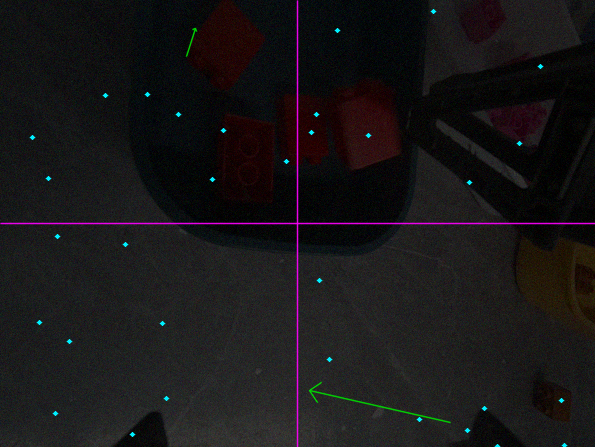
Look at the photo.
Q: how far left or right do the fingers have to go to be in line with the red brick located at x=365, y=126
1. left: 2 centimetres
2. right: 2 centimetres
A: 2. right: 2 centimetres
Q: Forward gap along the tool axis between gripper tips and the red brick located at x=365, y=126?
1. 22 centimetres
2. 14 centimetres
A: 2. 14 centimetres
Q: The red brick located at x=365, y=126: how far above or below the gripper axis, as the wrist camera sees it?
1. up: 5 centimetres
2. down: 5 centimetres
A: 1. up: 5 centimetres
